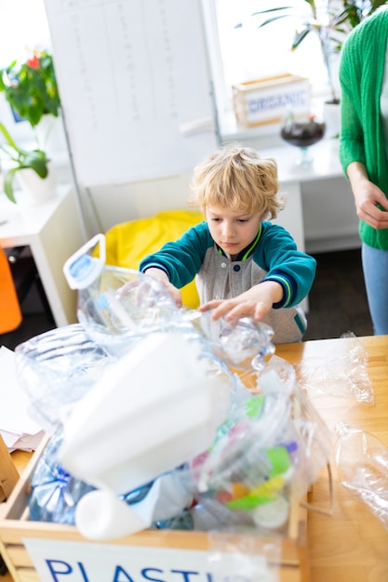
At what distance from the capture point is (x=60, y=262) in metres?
2.10

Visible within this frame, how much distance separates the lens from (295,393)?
657 millimetres

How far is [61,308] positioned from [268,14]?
5.26 feet

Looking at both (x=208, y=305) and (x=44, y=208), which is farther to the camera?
(x=44, y=208)

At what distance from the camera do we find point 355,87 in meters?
1.15

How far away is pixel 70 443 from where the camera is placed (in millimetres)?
507

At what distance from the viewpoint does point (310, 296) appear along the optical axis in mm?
2523

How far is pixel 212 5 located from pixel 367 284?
5.91 feet

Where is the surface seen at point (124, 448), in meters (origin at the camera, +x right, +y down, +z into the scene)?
(-0.07, 0.15, 0.50)

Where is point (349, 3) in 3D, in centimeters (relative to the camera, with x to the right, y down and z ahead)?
(56, -103, 191)

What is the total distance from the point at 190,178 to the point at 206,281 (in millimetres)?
1269

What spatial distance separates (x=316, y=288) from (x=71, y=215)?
1.20m

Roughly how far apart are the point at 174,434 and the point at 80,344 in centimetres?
40

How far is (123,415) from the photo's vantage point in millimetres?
500

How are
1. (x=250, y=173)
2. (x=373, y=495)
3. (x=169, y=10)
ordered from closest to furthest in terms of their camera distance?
(x=373, y=495) → (x=250, y=173) → (x=169, y=10)

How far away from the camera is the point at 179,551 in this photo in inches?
22.7

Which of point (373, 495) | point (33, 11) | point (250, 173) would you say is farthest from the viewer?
point (33, 11)

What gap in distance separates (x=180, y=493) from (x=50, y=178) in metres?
1.93

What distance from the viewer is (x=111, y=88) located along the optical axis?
2.04m

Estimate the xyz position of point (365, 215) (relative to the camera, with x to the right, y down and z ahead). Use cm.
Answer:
(35, -15, 108)

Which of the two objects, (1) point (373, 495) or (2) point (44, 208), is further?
(2) point (44, 208)

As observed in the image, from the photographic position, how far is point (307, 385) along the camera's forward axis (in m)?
0.96

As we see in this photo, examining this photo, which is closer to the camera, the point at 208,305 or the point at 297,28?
the point at 208,305
